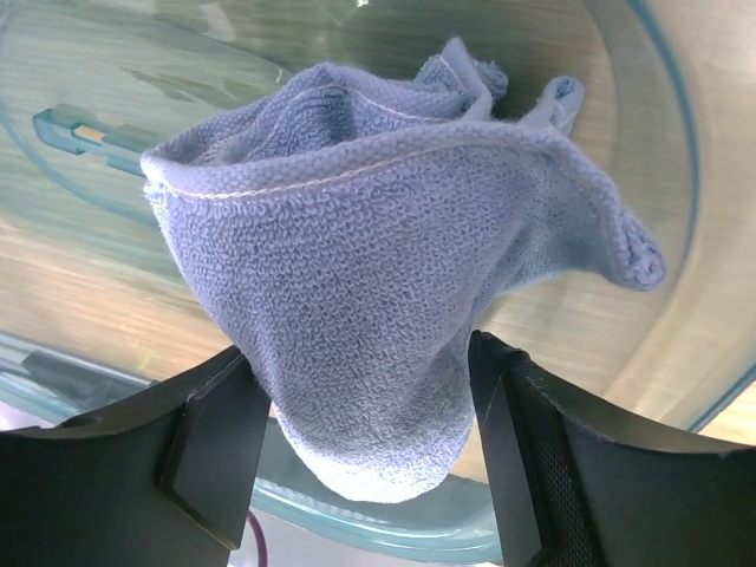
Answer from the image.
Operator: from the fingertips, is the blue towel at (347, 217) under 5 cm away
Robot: No.
